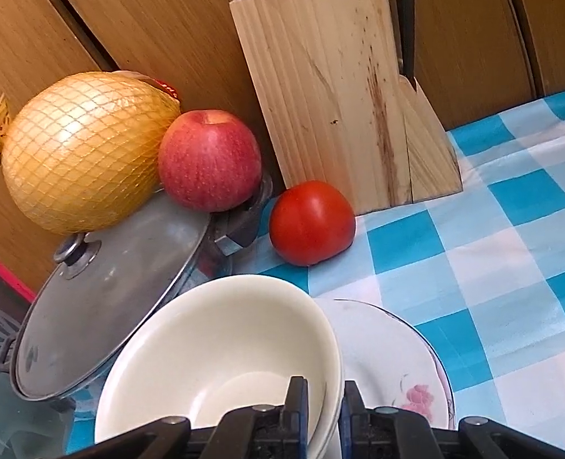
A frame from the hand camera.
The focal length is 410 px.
Prompt: Please estimate how far pixel (x=555, y=269) lies from the bowl at (x=214, y=352).
A: 217 millimeters
B: 115 millimeters
C: 407 millimeters
Response: A

Prompt: Please estimate how far pixel (x=62, y=287) lies from the flowered plate at (x=398, y=362).
A: 298 millimeters
B: 189 millimeters
C: 119 millimeters
D: 75 millimeters
Response: A

Prompt: Please estimate how far pixel (x=208, y=327) lies from pixel (x=24, y=124).
A: 158 millimeters
B: 243 millimeters
Response: B

